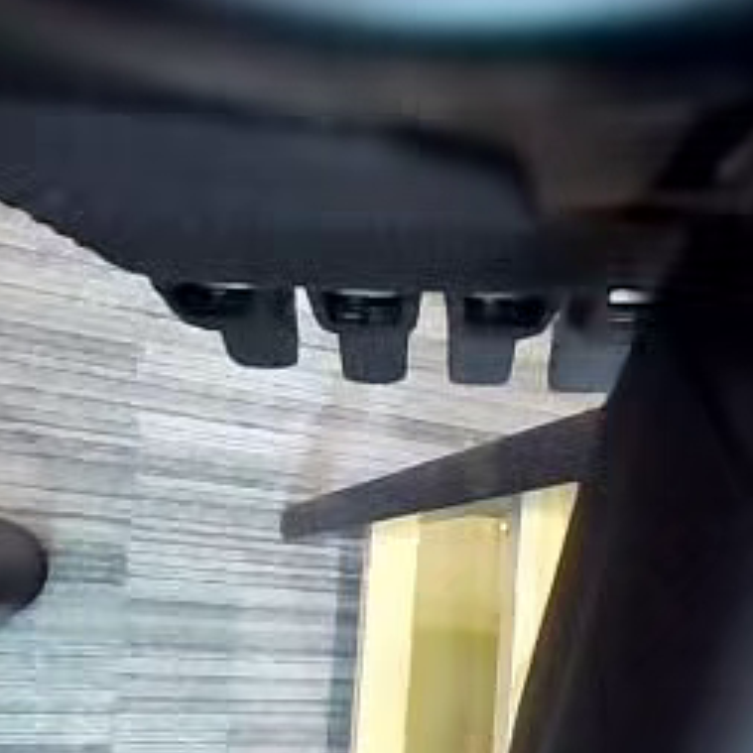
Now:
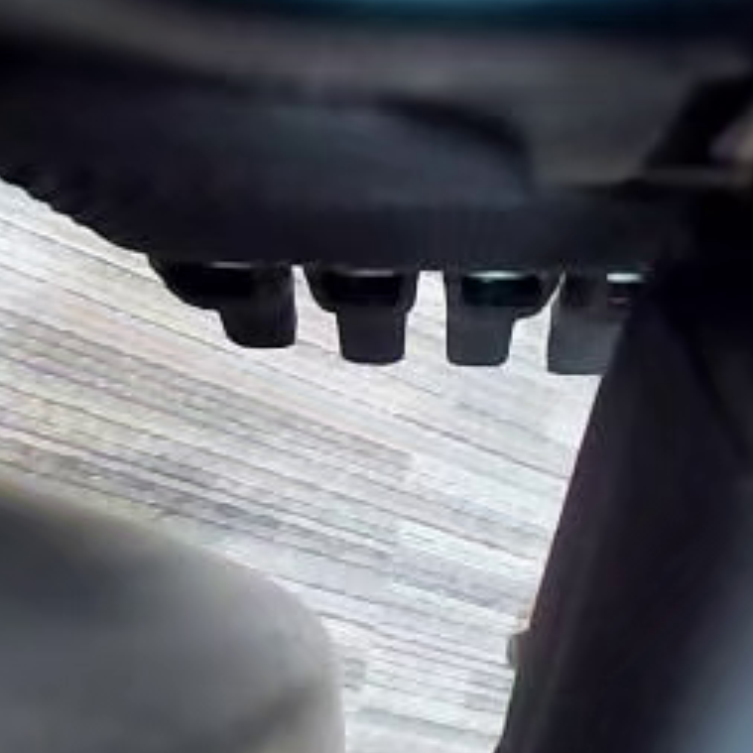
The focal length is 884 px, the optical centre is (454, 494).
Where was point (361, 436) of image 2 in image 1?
[81, 332]
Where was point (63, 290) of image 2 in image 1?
out of view
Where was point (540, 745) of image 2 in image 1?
on the gripper
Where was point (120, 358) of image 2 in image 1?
out of view
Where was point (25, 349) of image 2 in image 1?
out of view
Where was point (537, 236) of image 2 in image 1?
on the gripper
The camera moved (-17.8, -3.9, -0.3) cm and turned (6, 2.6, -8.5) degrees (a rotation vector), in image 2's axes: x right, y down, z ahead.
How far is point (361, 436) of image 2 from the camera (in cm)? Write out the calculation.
Same point in image 1: (81, 332)
Lens distortion: small
Corrected for the turn = (81, 332) rotated by (-6, -2.6, 8.5) degrees = (61, 368)
Parallax in x = 61 - 361 = -300 px
Pixels from centre = 61 - 454 = -393 px
Depth = (focal length · move right - pixels from centre · move ahead) / parallax = (884 · (-17.8) - (-393) · (-0.3)) / (-300) = (-15735.2 - 117.9) / (-300) = -15853.1 / (-300) = 52.8 cm
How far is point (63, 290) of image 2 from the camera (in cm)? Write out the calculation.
Same point in image 1: out of view, so can't triangulate
Depth by eye ≈ 45.9 cm
